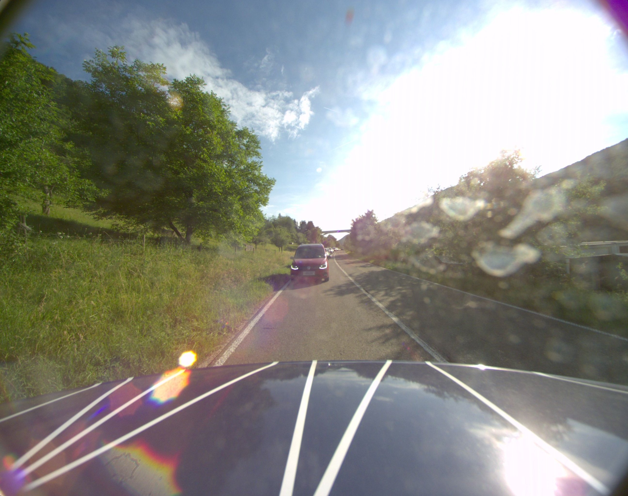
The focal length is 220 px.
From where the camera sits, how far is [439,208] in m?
15.2

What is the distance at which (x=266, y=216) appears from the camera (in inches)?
630

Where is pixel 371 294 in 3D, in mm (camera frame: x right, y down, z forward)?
(1926, 1514, 7546)

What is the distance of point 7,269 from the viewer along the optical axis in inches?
209

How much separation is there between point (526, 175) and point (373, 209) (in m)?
35.8

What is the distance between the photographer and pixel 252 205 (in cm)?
1522

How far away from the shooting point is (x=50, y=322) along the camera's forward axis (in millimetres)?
3722

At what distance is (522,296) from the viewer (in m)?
5.55

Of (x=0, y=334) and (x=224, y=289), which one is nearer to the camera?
(x=0, y=334)

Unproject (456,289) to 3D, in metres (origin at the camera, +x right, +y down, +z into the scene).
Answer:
(4.92, 1.35, 7.70)

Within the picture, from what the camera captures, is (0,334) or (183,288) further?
(183,288)

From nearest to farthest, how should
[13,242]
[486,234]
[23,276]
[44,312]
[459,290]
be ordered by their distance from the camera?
[44,312]
[23,276]
[13,242]
[459,290]
[486,234]

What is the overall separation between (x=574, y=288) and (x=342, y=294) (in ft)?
20.8

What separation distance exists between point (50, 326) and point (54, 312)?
39cm

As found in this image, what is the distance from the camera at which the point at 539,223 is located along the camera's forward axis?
8091 mm

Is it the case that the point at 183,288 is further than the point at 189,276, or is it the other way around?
the point at 189,276

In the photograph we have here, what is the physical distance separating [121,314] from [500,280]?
36.2 feet

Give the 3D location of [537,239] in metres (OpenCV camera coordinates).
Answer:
(7.25, -0.36, 7.20)

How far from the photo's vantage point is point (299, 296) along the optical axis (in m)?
7.76

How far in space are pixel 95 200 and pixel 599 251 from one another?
2730 centimetres

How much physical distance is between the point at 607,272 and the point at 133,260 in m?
14.6

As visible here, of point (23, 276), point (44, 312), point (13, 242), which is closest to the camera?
point (44, 312)

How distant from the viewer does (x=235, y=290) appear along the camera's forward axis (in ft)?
26.6
